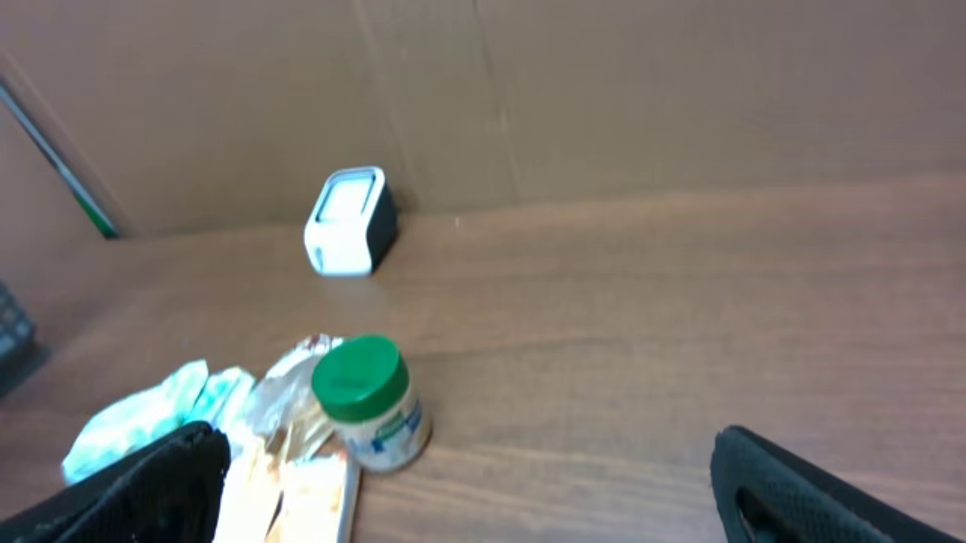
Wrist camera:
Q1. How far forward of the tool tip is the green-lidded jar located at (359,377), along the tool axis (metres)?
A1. 0.204 metres

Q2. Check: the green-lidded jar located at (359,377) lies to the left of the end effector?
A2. yep

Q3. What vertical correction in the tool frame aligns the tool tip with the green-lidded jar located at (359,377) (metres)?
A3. 0.137 metres down

